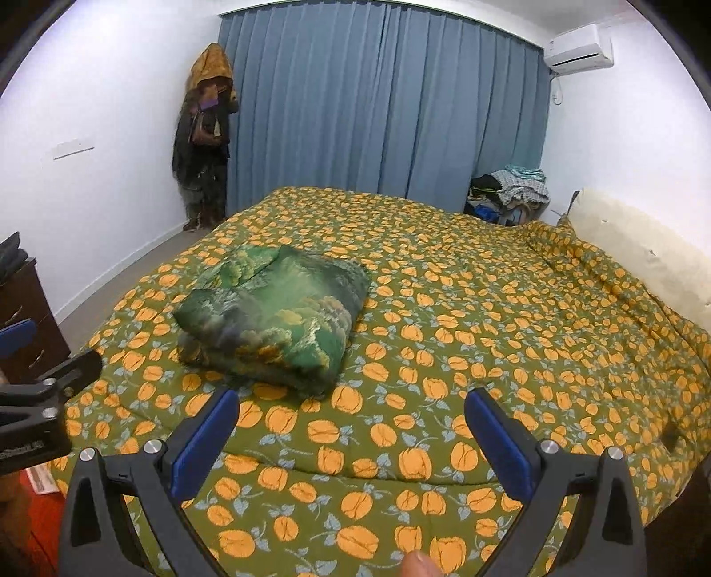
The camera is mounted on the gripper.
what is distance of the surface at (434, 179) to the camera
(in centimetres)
213.6 centimetres
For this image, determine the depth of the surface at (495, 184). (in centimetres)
203.6 centimetres
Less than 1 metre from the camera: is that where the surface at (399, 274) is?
yes
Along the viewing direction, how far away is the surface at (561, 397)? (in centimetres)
41.7 centimetres
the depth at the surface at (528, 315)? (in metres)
0.694 metres
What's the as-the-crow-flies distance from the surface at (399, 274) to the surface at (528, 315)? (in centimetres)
41.5 centimetres
